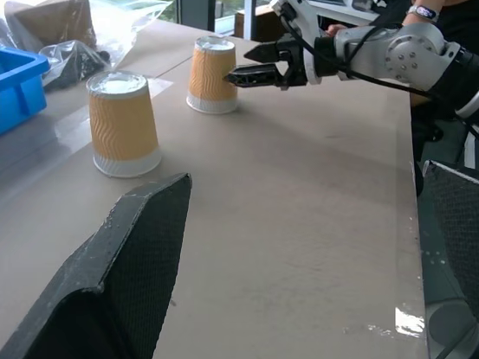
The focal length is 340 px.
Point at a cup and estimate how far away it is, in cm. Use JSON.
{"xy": [126, 146], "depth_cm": 32.1}
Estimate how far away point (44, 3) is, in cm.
47.0
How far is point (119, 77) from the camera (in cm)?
32.0
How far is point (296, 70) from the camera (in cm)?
40.9
